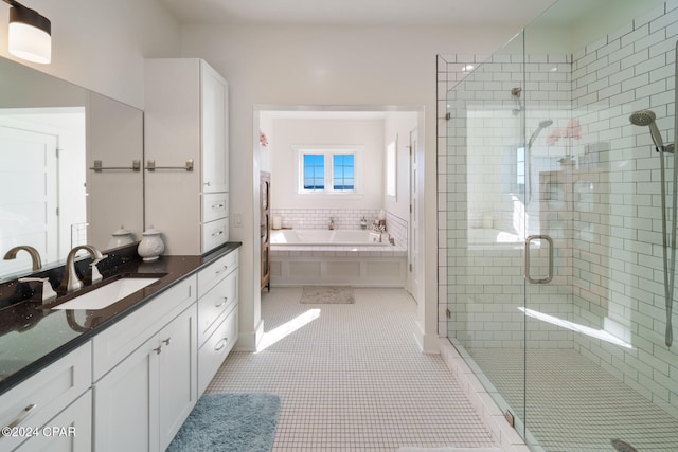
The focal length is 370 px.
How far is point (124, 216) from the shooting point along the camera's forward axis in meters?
2.43

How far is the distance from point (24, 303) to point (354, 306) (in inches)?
131

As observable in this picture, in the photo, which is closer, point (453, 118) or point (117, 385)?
point (117, 385)

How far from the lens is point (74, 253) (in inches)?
68.1

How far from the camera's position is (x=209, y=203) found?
2742mm

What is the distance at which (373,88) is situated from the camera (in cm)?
314

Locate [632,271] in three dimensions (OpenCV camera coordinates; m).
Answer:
(1.57, 0.24, 1.96)

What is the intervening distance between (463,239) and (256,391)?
1973 mm

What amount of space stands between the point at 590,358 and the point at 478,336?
2.72ft

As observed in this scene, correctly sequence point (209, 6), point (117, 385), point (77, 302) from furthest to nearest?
point (209, 6), point (77, 302), point (117, 385)

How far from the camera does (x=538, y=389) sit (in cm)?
207

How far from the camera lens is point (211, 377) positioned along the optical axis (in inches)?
94.8

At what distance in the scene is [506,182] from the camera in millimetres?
2549

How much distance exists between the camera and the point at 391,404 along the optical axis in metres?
2.38

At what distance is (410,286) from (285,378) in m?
2.60

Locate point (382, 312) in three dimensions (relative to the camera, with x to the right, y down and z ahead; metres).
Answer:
(0.50, 1.00, 4.20)

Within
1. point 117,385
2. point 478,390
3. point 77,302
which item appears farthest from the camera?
point 478,390

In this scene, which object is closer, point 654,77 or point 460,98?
point 654,77

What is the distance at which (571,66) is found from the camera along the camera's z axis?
2.34 m

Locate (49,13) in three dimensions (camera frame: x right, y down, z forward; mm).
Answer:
(-1378, -1013, 1741)

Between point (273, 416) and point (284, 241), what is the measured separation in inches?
168

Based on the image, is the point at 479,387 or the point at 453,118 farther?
the point at 453,118

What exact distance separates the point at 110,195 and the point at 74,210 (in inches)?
14.8
